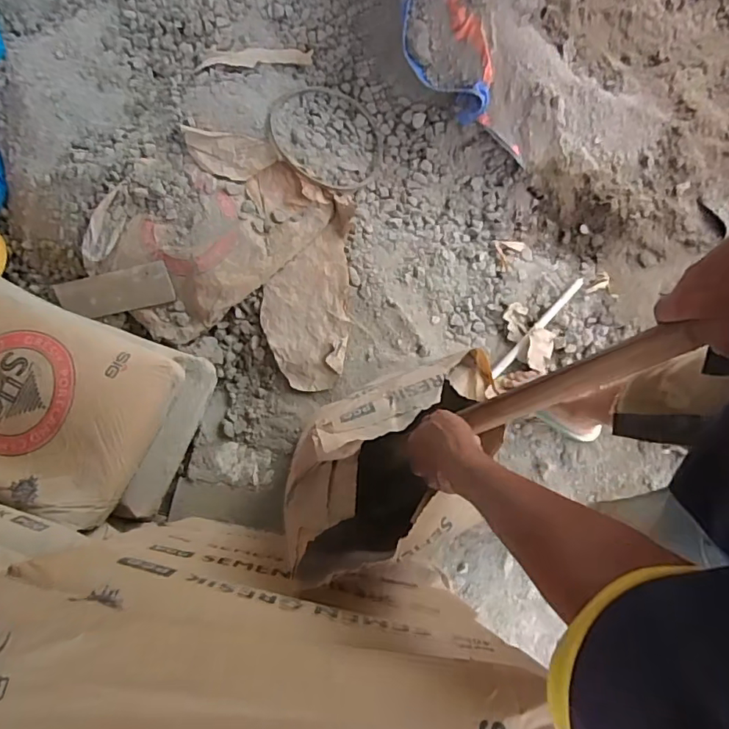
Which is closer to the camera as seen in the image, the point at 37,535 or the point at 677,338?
the point at 677,338

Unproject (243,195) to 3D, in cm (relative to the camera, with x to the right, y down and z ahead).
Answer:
(-30.3, -41.9, 127.0)

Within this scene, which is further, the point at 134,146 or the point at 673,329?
the point at 134,146

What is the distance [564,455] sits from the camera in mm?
1239

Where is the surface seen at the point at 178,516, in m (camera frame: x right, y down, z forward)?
(-0.433, 0.352, 1.171)

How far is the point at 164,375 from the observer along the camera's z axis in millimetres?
1029

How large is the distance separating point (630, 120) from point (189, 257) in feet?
4.035

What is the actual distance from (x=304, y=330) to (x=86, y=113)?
91.3 centimetres

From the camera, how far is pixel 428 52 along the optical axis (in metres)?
1.273

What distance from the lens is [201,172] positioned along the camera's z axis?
1281 millimetres

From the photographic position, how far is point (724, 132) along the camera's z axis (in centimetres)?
147.2

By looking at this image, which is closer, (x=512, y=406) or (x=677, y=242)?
(x=512, y=406)

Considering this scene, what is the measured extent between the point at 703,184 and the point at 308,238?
42.92 inches

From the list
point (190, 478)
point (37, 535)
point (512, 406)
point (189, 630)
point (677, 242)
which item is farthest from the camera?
point (677, 242)

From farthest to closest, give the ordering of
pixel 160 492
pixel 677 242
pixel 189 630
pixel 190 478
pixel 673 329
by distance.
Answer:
pixel 677 242, pixel 190 478, pixel 160 492, pixel 673 329, pixel 189 630

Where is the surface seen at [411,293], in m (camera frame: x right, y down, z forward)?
(0.113, -0.176, 1.284)

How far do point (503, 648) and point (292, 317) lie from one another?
0.843m

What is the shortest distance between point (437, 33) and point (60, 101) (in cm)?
101.7

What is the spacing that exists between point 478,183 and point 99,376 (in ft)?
3.505

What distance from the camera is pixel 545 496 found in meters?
0.397

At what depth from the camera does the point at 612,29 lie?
158.2 cm

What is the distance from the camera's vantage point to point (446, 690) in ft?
1.218

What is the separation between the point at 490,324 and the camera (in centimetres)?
132.2
